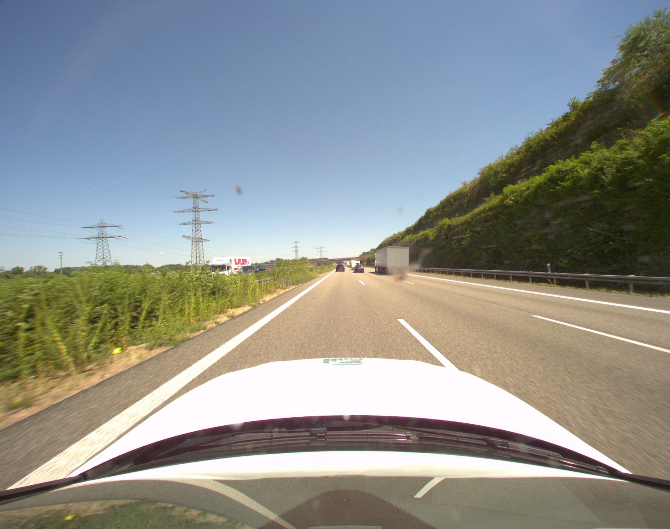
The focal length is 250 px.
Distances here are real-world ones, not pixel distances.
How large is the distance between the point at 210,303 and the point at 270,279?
736 cm

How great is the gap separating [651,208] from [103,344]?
2239cm

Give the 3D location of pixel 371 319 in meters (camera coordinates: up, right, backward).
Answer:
(-1.54, 0.87, -6.89)

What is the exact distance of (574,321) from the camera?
6.12m

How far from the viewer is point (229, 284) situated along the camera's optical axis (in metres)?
9.59

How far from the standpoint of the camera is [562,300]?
9.65 metres

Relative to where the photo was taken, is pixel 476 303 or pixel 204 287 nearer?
pixel 204 287

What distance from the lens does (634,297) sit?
9850 millimetres

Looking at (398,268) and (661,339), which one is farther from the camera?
(398,268)

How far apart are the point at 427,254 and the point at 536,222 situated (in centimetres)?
2656

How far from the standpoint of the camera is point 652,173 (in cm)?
1278

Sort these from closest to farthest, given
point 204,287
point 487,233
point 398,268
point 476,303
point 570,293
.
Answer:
point 204,287
point 476,303
point 570,293
point 487,233
point 398,268

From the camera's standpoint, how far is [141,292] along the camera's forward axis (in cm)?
547

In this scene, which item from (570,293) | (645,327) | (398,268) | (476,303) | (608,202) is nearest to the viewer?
(645,327)

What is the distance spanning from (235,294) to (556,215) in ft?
74.9

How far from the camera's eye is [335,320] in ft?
22.7

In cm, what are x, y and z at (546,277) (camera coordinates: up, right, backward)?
(-105, 1480, -1794)

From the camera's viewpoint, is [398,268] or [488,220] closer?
[488,220]

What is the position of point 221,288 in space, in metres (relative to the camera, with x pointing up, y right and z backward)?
(-0.93, -4.43, -9.41)

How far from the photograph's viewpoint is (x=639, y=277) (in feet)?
34.9

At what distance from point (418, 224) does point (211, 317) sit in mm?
73599

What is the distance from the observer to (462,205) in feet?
153

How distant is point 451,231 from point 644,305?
31.7 m
